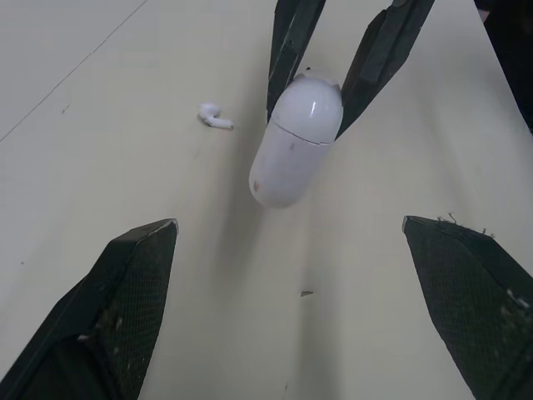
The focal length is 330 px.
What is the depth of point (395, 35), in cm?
10.7
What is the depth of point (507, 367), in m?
0.060
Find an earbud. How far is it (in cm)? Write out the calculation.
Location: (216, 116)
Edge pixels: (199, 110), (233, 124)
Apparent size = sqrt((233 - 199)^2 + (124 - 110)^2) = 37 px
Actual size: about 3.0 cm
Depth = focal length * actual size / apparent size = 330 * 3.0 / 37 = 26.8 cm
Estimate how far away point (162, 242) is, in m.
0.088
